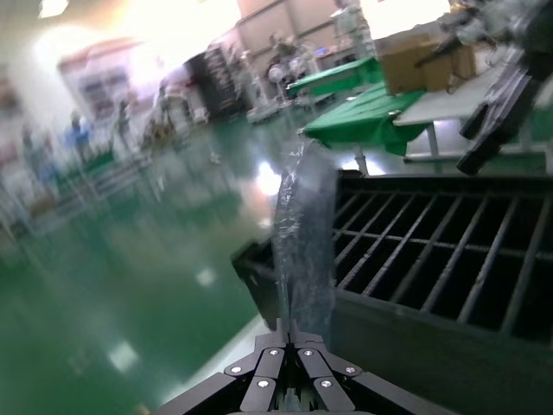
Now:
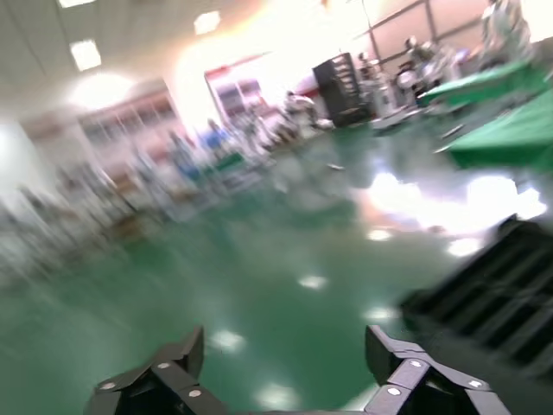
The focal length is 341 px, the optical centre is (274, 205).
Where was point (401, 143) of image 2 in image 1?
[276, 133]
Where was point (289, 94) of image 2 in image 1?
[160, 89]
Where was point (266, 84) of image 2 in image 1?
[135, 77]
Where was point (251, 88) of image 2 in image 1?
[118, 82]
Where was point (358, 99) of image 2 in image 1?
[233, 94]
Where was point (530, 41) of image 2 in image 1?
[372, 38]
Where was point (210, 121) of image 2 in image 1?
[72, 117]
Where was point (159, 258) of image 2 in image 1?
[20, 280]
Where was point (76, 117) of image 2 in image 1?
out of view
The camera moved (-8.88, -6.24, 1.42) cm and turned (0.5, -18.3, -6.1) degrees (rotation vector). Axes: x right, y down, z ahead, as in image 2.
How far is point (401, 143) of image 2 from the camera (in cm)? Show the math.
In image 1: (276, 133)
Lens distortion: small
With the camera's turn undone = (276, 133) rotated by (-0.5, 18.3, 6.1) degrees = (397, 139)
Parallax in x = 397 - 401 = -4 px, too small to triangulate
Estimated depth ≈ 506.9 cm
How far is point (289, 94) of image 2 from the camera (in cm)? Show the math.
In image 1: (160, 89)
Lens distortion: small
With the camera's turn undone = (160, 89) rotated by (-0.5, 18.3, 6.1) degrees = (285, 92)
Parallax in x = 285 - 289 = -4 px, too small to triangulate
Estimated depth ≈ 772.7 cm
